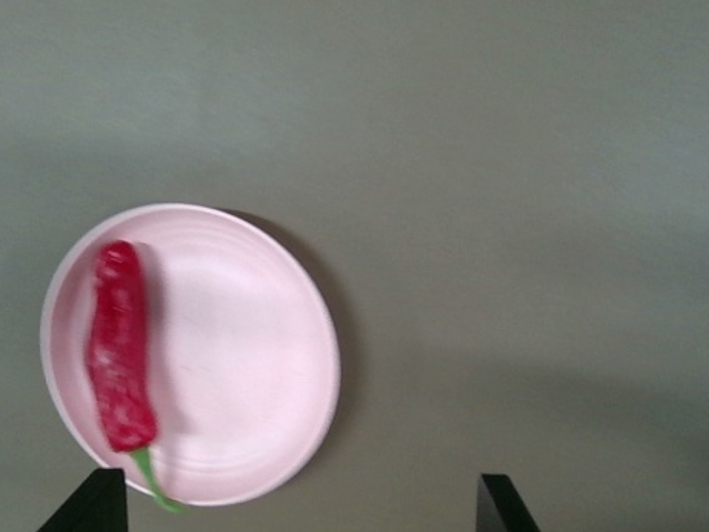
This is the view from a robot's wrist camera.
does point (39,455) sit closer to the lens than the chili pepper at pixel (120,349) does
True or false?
false
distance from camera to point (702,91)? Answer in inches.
12.9 inches
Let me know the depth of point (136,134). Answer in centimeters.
38.2 centimeters
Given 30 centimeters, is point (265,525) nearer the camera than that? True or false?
false
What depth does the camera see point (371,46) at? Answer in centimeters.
35.2 centimeters
